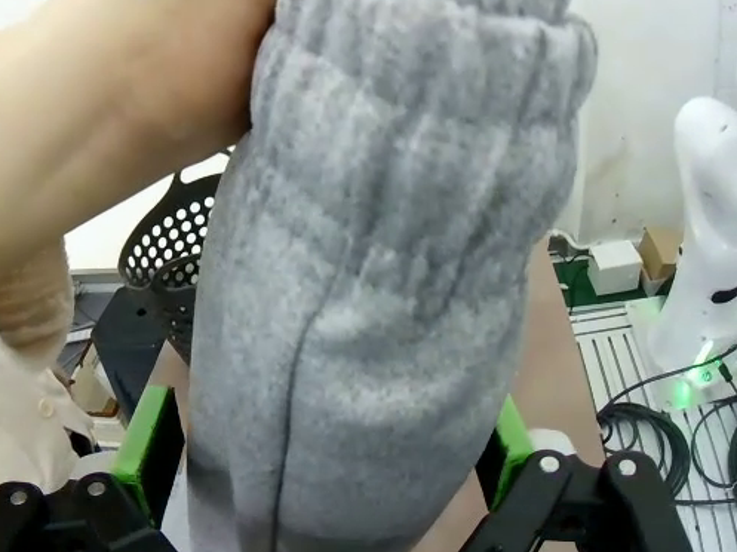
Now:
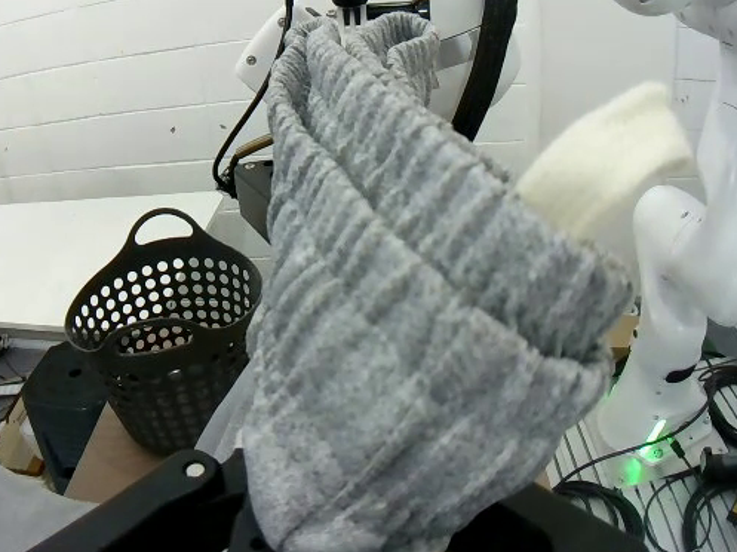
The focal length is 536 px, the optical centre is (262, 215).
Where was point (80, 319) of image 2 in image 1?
[134, 259]
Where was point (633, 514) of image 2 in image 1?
[680, 439]
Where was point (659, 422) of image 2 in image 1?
[706, 343]
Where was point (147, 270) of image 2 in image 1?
[195, 207]
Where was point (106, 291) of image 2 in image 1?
[157, 231]
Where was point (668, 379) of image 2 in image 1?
[713, 299]
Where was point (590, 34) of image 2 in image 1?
out of view
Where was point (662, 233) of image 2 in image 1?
[701, 148]
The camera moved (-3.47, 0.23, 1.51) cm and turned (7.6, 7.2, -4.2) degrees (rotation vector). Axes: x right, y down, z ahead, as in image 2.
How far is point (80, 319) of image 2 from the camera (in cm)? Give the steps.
Same point in image 1: (134, 259)
Lens distortion: too large to triangulate
Depth ≈ 65.0 cm
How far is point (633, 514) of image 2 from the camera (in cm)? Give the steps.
Same point in image 1: (680, 439)
Lens distortion: too large to triangulate
Depth ≈ 53.5 cm
